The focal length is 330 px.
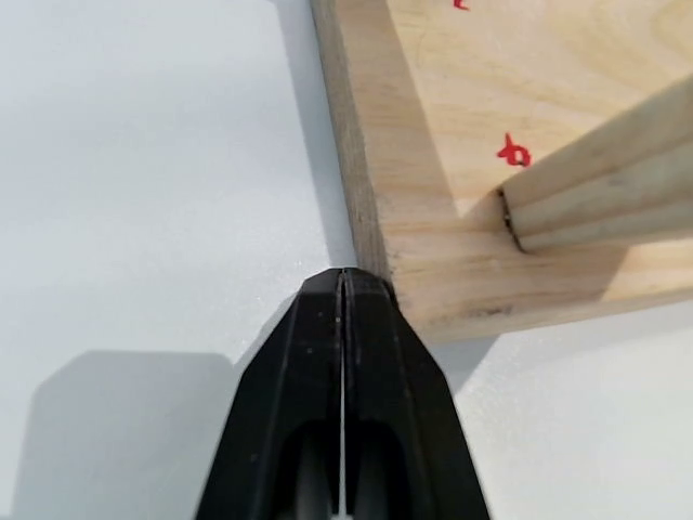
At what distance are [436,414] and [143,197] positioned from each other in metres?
0.110

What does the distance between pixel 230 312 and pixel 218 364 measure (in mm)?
16

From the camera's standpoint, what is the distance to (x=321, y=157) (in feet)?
0.414

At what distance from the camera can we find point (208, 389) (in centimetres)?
9.8

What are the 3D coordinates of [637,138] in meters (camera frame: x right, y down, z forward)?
(0.055, -0.024, 0.062)

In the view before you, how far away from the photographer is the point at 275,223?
115 millimetres

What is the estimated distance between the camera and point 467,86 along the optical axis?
111 mm

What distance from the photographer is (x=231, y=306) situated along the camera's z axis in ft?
0.346

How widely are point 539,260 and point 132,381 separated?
12.3 cm

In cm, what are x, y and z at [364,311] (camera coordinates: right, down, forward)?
(0.4, 1.0, 7.2)

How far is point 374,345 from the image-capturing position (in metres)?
0.065

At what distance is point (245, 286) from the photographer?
0.354 ft

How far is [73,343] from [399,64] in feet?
0.430

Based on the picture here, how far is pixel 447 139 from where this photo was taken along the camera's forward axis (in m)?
0.102

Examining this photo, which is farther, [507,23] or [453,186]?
[507,23]

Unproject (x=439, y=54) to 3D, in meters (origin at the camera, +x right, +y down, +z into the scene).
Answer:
(0.032, -0.073, 0.113)

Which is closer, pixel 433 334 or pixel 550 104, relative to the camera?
pixel 433 334

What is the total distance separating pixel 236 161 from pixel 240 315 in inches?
2.19

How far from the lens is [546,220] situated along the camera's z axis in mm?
85
